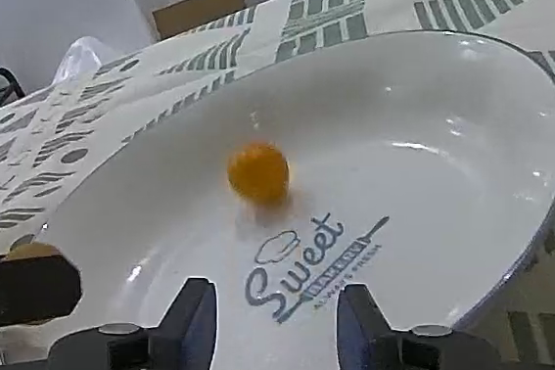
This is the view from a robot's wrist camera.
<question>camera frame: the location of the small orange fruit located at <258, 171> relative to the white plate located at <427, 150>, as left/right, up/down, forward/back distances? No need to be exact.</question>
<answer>left 64 millimetres / down 9 millimetres / forward 17 millimetres</answer>
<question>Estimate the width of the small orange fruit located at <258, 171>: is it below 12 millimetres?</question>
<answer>no</answer>
